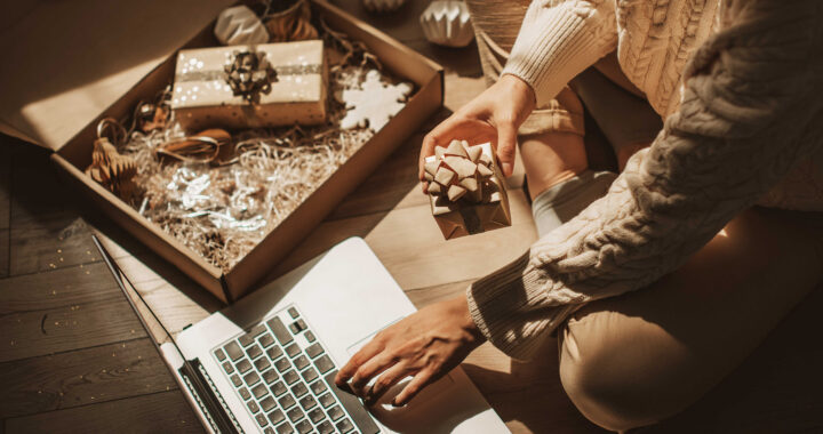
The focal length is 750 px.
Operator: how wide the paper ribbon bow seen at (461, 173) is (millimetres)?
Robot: 70mm
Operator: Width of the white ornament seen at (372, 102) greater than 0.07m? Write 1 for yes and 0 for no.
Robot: 1
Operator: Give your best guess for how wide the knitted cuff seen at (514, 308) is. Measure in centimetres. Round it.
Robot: 9cm
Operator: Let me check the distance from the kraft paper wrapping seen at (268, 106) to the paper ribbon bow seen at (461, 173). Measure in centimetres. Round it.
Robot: 39cm
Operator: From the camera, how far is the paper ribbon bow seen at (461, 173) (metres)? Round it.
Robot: 0.70m
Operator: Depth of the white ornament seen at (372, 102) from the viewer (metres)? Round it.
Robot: 1.04m
